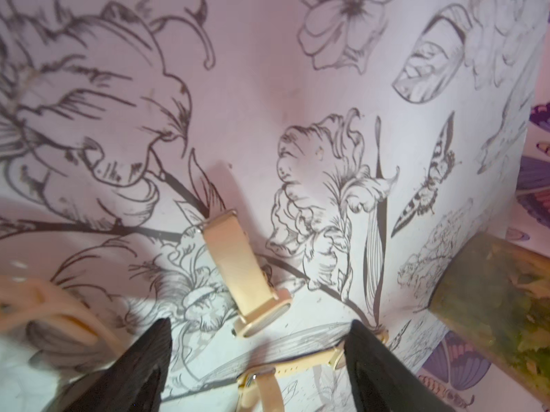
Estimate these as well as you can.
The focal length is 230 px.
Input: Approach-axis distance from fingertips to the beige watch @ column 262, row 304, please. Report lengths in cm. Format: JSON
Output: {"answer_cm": 1.2}
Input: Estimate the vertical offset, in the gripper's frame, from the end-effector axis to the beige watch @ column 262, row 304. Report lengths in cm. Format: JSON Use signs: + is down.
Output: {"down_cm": -0.2}
